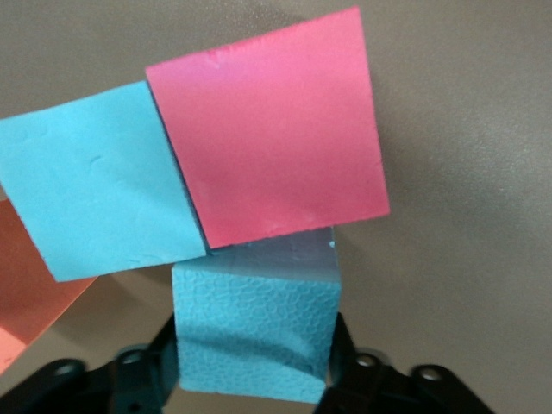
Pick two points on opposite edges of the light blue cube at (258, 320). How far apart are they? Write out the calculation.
True span ~ 6.0 cm
Edges: (175, 326), (336, 315)
Span in pixels = sqrt((336 - 175)**2 + (326 - 315)**2) = 161 px
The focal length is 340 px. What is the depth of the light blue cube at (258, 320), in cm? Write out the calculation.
Depth = focal length * true span / span in pixels = 340 * 6.0 / 161 = 12.7 cm
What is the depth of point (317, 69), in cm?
9.1
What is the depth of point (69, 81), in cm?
15.2
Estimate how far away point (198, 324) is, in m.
0.124
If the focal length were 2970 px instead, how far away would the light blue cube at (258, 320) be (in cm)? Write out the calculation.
Depth = focal length * true span / span in pixels = 2970 * 6.0 / 161 = 110.7 cm
